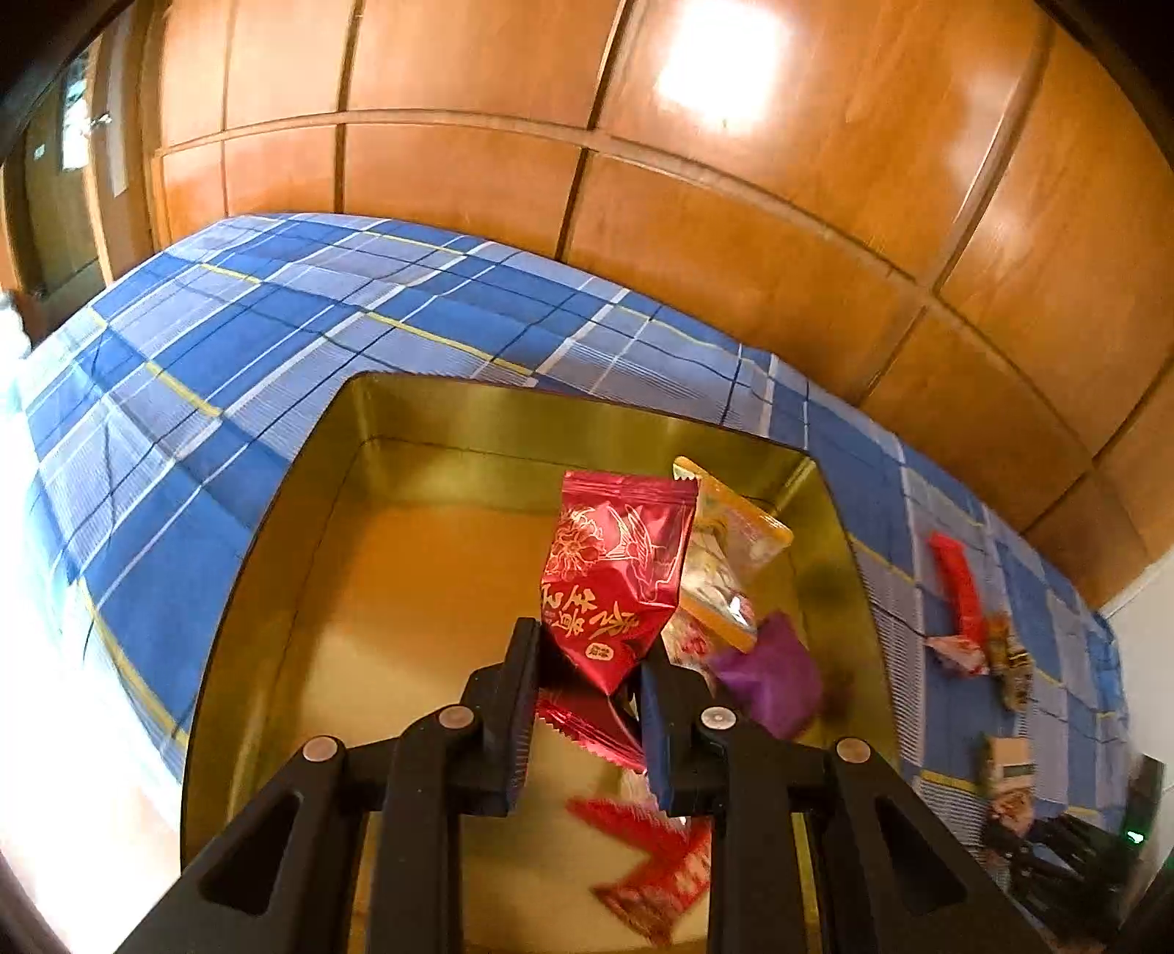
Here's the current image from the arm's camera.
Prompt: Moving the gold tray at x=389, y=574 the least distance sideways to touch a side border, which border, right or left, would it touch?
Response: Left

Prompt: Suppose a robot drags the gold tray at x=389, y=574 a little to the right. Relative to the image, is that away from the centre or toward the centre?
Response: Toward the centre

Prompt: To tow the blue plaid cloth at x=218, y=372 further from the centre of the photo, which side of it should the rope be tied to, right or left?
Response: Left

